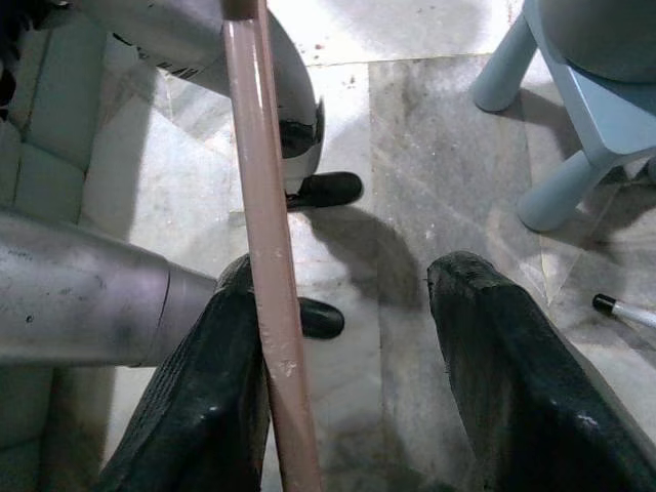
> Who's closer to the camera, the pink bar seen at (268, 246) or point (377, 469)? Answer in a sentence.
The pink bar seen at (268, 246) is closer to the camera.
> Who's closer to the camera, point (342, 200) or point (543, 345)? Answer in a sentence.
Point (543, 345) is closer to the camera.
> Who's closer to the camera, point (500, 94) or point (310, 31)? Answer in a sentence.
Point (500, 94) is closer to the camera.
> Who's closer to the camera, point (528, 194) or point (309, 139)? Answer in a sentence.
Point (309, 139) is closer to the camera.
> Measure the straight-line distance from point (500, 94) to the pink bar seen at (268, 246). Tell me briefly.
Straight line: 79.1cm.
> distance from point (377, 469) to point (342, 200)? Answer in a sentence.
The distance is about 48.0cm.
